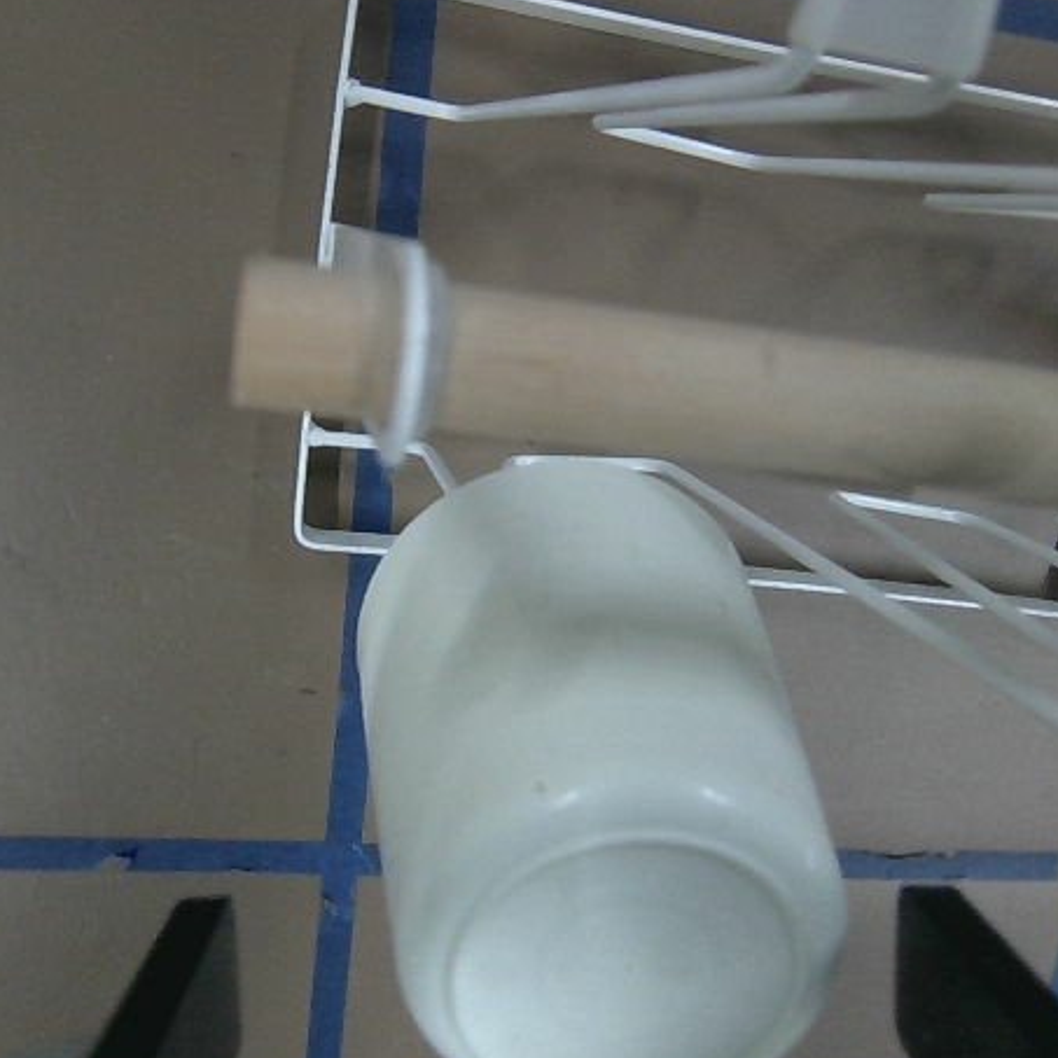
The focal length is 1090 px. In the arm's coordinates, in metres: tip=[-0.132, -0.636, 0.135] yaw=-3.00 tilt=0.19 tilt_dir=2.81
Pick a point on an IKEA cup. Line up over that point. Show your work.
IKEA cup: at (610, 862)
Where the gripper would land: (558, 914)
Gap right in the image ≈ -0.001 m
Gap up in the image ≈ 0.024 m
Image right, in the arm's axes = (cos(yaw), sin(yaw)) = (cos(-3.00), sin(-3.00)) = (-0.990, -0.141)
Image up, in the arm's axes = (-sin(yaw), cos(yaw)) = (0.141, -0.990)
Move = gap right × image right + gap up × image up = -0.001 × (-0.990, -0.141) + 0.024 × (0.141, -0.990) = (0.004, -0.024) m
Goal = tip + move = (-0.132, -0.636) + (0.004, -0.024) = (-0.128, -0.660) m
Length of the move = √(0.004² + (-0.024)²) = 0.024 m
Lined up before moving (within 0.02 m)? 0.024 ≥ 0.02, so no
